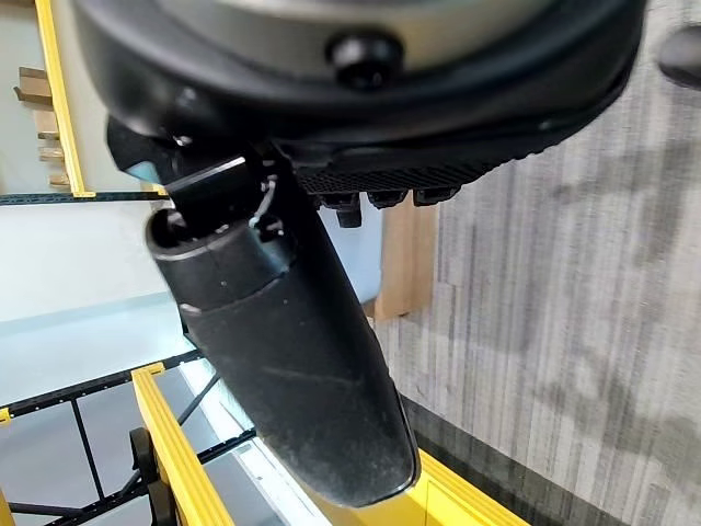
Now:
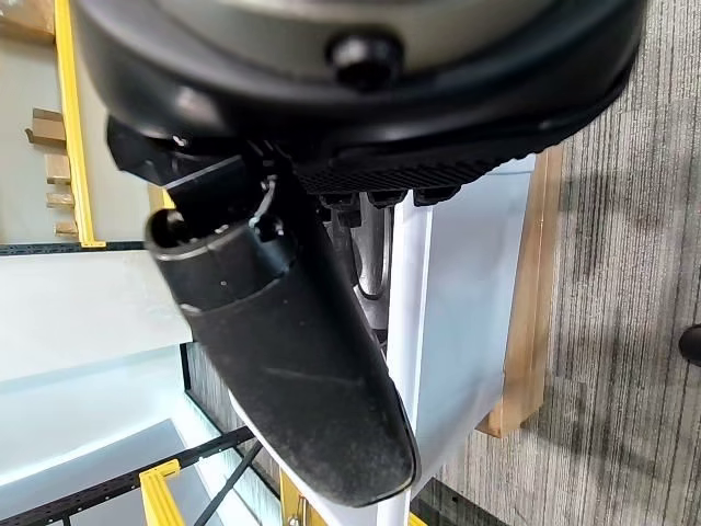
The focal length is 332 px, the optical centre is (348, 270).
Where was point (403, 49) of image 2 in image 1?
on the gripper
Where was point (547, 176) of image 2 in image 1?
hidden
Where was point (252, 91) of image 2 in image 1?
on the gripper
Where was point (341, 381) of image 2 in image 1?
on the gripper
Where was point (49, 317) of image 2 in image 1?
[51, 262]
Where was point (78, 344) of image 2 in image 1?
[79, 288]
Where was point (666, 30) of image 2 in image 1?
out of view
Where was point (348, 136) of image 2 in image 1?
on the gripper
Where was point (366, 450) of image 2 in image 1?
on the gripper
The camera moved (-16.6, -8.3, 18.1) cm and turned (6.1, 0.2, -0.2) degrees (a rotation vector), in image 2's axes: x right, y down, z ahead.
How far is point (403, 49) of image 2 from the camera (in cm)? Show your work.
Same point in image 1: it moves with the camera, so can't triangulate
Depth by eye ≈ 4.6 cm
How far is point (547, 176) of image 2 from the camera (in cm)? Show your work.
Same point in image 1: hidden, so can't triangulate
Depth by eye ≈ 57.1 cm
